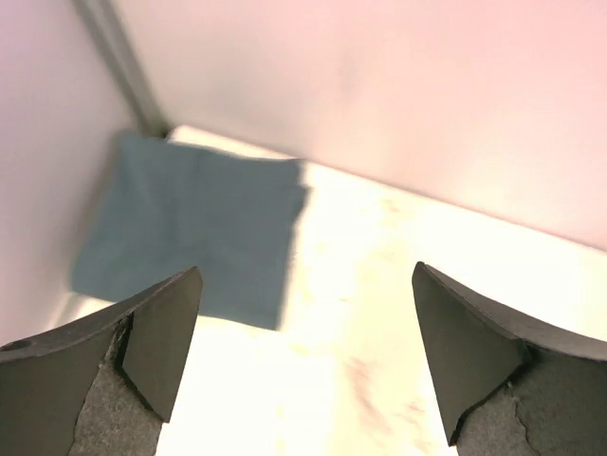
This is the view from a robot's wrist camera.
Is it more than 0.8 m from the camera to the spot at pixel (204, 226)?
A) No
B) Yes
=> A
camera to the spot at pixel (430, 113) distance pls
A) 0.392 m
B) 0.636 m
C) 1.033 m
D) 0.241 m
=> A
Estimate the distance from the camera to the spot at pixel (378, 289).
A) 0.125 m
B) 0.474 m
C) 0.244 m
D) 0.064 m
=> B
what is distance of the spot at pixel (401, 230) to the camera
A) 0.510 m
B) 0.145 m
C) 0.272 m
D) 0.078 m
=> A
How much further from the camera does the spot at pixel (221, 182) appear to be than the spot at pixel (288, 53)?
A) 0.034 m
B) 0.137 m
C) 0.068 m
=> B
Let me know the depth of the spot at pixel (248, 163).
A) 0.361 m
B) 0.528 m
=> B
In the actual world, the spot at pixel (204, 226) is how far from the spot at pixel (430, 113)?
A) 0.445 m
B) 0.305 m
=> B
